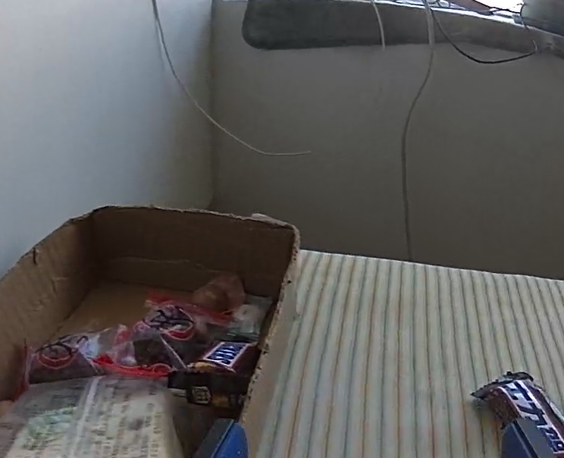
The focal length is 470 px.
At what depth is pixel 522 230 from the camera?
0.668m

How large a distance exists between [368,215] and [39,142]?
1.678 feet

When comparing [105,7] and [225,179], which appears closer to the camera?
[105,7]

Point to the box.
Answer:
(277, 286)

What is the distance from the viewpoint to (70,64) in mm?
350

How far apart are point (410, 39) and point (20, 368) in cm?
58.6

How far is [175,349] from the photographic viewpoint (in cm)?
23.6

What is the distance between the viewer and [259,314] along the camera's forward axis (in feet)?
0.979

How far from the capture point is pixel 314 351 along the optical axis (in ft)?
0.929

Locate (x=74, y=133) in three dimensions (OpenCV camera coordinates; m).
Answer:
(-0.183, -0.088, 0.376)

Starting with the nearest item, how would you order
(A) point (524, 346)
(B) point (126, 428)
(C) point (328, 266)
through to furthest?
(B) point (126, 428), (A) point (524, 346), (C) point (328, 266)

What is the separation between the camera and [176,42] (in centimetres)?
54.1

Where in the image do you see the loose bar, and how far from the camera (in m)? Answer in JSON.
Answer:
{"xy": [524, 407], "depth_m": 0.210}

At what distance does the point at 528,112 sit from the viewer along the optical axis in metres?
0.590

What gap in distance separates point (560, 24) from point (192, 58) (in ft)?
1.724

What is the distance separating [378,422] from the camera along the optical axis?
0.232 meters

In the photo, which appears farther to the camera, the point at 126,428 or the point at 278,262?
the point at 278,262

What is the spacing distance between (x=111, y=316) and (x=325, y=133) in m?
0.459

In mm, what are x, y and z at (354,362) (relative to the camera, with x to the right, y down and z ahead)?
(43, 81, 273)
